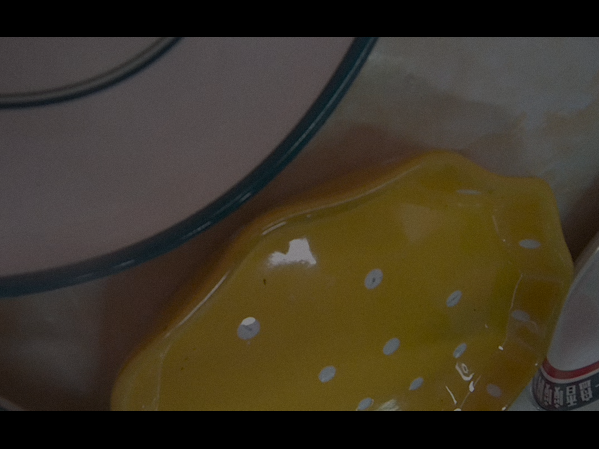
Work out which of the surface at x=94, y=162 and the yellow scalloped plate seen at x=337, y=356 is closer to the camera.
surface at x=94, y=162
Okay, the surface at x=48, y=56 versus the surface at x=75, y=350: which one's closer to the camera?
surface at x=48, y=56
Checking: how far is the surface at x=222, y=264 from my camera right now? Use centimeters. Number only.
10.5
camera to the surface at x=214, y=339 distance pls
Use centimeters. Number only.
11.7
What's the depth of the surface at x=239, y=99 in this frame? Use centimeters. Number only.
9.9
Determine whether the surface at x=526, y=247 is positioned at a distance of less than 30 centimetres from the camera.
yes
